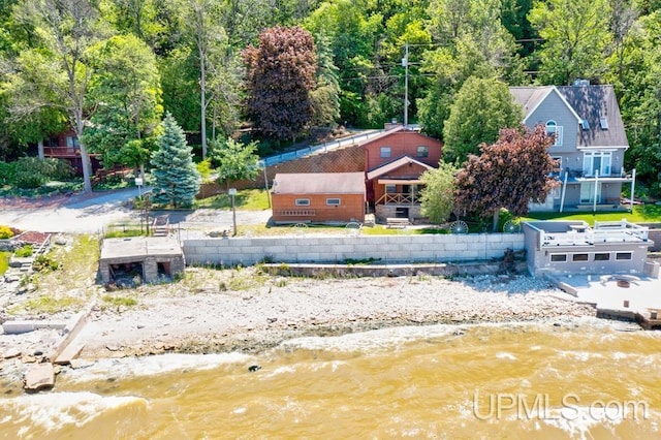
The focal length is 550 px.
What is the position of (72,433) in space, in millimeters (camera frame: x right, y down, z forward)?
(-7390, 6116, 15773)

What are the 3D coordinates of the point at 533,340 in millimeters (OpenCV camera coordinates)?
(7483, 4437, 20281)

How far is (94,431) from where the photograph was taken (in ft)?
52.0

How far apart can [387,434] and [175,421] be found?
20.4 feet

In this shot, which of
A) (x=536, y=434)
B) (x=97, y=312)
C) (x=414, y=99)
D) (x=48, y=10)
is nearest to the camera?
(x=536, y=434)

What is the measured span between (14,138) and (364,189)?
26.4m

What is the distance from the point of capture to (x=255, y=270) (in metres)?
25.8

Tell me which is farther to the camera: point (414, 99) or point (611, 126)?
point (414, 99)

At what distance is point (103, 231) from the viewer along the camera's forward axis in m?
27.8

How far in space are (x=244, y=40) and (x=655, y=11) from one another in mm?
32210

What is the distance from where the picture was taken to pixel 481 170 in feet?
86.5

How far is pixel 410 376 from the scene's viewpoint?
1809 centimetres

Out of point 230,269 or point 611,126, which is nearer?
point 230,269

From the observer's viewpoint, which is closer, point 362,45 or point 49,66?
point 49,66

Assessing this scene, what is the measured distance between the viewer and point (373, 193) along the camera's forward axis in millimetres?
33906

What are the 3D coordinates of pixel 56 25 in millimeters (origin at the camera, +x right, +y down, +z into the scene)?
(-16234, -11526, 32562)

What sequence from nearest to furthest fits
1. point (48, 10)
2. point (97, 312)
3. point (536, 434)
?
point (536, 434)
point (97, 312)
point (48, 10)

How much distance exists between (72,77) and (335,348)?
25.1 m

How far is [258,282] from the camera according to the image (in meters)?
25.1

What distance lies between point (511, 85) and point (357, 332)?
1139 inches

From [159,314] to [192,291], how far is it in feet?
7.31

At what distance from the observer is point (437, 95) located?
1439 inches

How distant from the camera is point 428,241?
26594 mm
